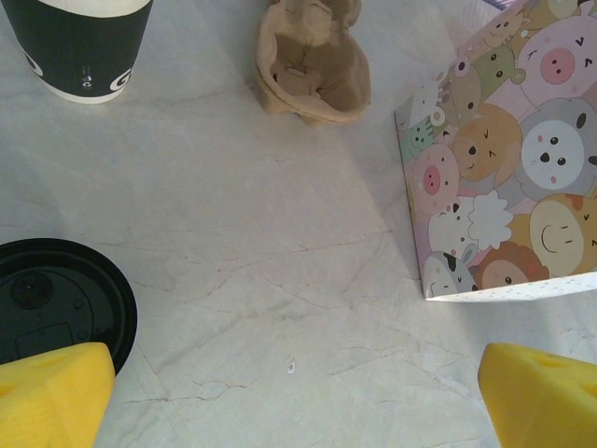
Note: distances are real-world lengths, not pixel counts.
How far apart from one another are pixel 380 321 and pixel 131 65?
0.901 ft

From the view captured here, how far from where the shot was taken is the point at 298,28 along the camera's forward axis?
0.317 metres

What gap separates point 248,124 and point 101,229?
14.6 cm

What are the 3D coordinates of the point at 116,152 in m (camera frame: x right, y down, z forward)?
(-0.124, -0.051, 0.256)

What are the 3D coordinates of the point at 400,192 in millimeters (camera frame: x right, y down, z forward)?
(110, -33, 375)

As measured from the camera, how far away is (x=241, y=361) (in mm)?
253

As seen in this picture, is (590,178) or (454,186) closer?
(590,178)

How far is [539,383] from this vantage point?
0.238ft

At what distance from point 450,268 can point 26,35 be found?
33.7 centimetres

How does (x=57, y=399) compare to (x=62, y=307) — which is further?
(x=62, y=307)

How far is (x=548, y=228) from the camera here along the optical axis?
252 mm

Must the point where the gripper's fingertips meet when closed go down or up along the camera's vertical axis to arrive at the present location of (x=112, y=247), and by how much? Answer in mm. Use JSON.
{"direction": "up", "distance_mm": 21}

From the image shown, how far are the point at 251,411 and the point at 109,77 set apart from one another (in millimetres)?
239

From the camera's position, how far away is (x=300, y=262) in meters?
0.297

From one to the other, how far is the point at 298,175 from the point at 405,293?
5.76 inches

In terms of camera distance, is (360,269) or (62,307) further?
(360,269)

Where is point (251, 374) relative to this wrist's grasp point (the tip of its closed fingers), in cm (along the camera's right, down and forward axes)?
(-3.0, 6.8, 16.1)

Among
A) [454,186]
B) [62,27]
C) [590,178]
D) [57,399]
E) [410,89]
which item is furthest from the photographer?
[410,89]

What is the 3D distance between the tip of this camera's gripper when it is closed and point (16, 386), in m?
0.059

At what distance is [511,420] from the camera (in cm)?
8.2

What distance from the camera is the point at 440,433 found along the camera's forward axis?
0.310m

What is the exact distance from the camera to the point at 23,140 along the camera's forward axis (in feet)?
0.759

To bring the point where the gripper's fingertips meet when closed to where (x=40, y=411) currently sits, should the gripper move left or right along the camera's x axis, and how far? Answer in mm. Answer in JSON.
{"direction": "left", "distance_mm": 49}

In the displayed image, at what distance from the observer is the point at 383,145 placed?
1.258 ft

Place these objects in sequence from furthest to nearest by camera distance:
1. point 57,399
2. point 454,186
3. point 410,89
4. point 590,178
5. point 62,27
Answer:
point 410,89 > point 454,186 > point 590,178 > point 62,27 > point 57,399

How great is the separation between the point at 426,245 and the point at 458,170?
0.074 m

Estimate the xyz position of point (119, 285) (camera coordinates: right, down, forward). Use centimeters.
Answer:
(-9.8, 3.4, 20.6)
